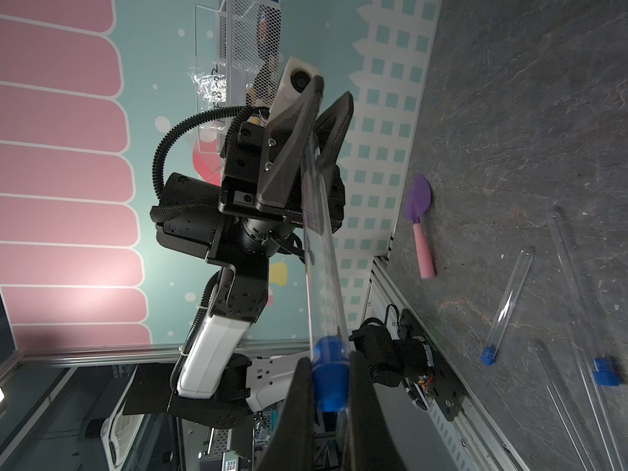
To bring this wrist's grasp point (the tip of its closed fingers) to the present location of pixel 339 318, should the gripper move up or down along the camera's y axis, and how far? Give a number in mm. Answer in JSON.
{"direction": "up", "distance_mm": 20}

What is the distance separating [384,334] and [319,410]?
0.438 m

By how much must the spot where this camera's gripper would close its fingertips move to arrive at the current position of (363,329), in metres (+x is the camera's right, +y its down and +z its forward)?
(0.089, 0.118, 0.403)

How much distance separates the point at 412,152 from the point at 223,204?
19.96 inches

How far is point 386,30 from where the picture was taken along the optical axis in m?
0.574

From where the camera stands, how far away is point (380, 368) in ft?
1.458

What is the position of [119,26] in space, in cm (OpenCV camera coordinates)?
(-37.2, -37.4, 51.8)

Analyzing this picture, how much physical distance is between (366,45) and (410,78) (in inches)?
5.12

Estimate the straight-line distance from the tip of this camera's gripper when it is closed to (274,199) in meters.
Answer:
0.129

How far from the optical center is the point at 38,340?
2.399ft

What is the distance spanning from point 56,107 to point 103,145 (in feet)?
0.313

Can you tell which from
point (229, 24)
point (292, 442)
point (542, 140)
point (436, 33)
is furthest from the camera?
point (436, 33)

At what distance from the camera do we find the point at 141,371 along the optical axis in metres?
0.842

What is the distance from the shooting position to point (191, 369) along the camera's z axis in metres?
0.366

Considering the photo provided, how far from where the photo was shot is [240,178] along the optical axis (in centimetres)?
20.1

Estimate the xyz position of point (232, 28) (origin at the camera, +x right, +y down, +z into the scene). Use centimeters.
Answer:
(-13.5, -32.6, 44.4)

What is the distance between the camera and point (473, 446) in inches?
15.36

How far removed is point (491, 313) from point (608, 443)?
0.503 feet

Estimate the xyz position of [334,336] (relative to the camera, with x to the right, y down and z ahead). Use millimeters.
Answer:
(8, 33, 92)

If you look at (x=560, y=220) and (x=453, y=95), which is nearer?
(x=560, y=220)

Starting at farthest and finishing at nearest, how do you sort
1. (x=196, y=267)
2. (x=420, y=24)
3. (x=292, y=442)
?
(x=196, y=267) → (x=420, y=24) → (x=292, y=442)

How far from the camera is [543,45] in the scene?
0.299m

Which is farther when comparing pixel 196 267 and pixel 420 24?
pixel 196 267

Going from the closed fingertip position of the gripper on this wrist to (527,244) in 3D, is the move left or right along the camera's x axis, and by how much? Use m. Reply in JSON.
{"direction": "right", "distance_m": 0.262}

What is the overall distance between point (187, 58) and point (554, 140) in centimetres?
64.4

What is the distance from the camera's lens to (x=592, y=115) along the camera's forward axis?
0.820 feet
